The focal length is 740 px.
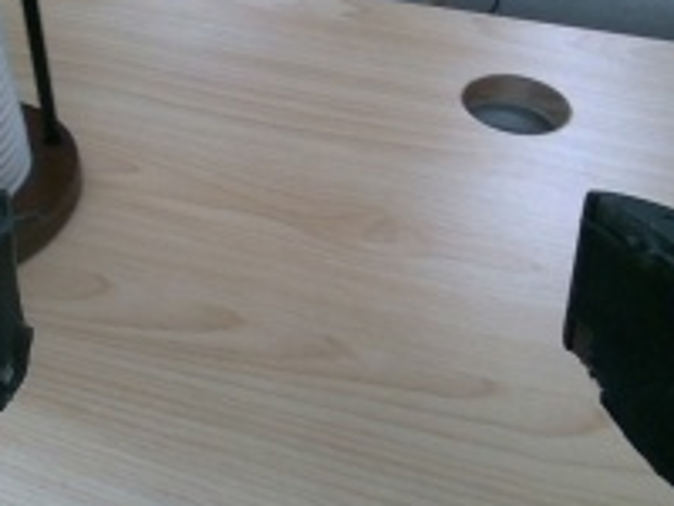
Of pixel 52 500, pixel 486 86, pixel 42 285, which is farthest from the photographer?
pixel 486 86

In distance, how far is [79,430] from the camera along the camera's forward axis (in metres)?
0.216

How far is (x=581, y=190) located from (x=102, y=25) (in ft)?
0.839

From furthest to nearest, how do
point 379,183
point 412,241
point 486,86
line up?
point 486,86 > point 379,183 > point 412,241

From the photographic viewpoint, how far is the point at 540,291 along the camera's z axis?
0.894 ft

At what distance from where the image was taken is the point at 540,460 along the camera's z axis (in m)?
0.227

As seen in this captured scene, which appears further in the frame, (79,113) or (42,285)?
(79,113)

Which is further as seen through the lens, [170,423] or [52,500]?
[170,423]

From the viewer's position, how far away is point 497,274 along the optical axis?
277 mm

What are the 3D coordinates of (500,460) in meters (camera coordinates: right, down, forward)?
(0.046, 0.059, 0.225)

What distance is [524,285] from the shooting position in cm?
27.4

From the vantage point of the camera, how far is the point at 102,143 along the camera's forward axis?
0.310m

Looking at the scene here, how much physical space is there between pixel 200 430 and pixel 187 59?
0.693 feet

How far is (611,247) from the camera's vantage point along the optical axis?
3.54 inches

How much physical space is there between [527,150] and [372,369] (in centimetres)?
14.0

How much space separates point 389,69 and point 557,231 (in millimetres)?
125

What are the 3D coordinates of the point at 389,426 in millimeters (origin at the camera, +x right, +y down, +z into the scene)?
(15, 52, 229)

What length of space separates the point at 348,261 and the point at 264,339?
0.155ft

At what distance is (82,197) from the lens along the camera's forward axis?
286 mm

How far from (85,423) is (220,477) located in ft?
0.146

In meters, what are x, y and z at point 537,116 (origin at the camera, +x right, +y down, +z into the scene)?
(0.091, -0.064, 0.350)

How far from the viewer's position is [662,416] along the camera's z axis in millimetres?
85

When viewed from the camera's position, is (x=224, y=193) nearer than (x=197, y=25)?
Yes
